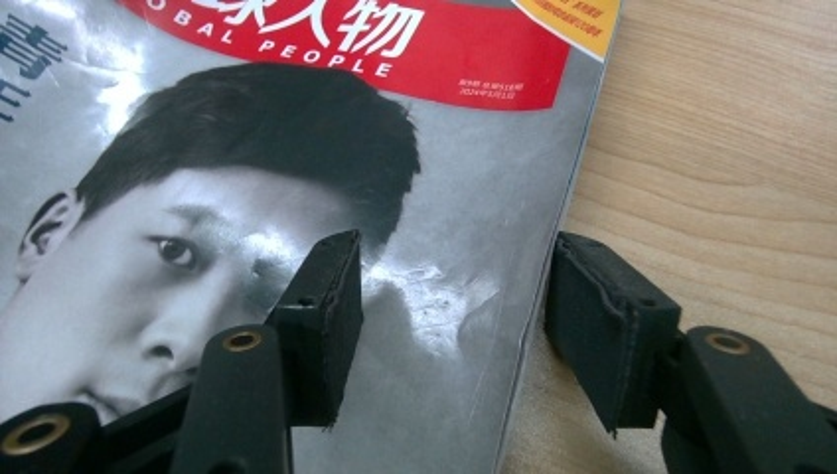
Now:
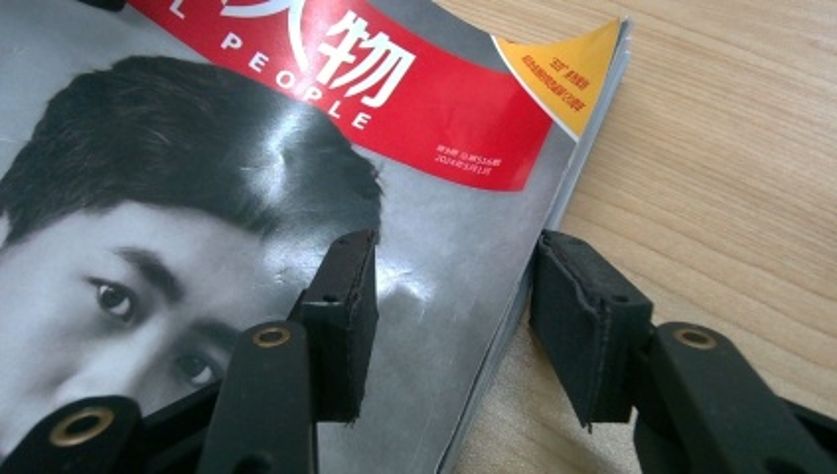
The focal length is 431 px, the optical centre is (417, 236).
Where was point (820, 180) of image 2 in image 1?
[702, 85]
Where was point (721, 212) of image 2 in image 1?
[617, 121]
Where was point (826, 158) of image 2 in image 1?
[707, 66]
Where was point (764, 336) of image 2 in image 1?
[655, 220]
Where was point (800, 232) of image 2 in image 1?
[685, 130]
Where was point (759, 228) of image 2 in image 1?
[650, 131]
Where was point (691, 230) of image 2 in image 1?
[591, 139]
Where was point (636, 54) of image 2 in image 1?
out of view
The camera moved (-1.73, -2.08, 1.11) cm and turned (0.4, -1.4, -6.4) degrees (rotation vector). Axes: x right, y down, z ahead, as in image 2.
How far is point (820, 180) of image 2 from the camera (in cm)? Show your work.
In image 1: (702, 85)
Lens distortion: small
Corrected for the turn = (702, 85) rotated by (-0.4, 1.4, 6.4) degrees = (732, 120)
Disparity in x = 732 - 820 = -88 px
Pixels from centre = 732 - 417 = 315 px
Depth = (focal length × move right - pixels from centre × move ahead) / disparity = (431 × (-1.73) - 315 × 1.11) / (-88) = (-745.63 - 349.65) / (-88) = -1095.28 / (-88) = 12.4 cm
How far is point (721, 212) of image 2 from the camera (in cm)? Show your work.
In image 1: (617, 121)
Lens distortion: small
Corrected for the turn = (617, 121) rotated by (-0.4, 1.4, 6.4) degrees = (641, 147)
Disparity in x = 641 - 721 = -80 px
Pixels from centre = 641 - 417 = 224 px
Depth = (focal length × move right - pixels from centre × move ahead) / disparity = (431 × (-1.73) - 224 × 1.11) / (-80) = (-745.63 - 248.64) / (-80) = -994.27 / (-80) = 12.4 cm
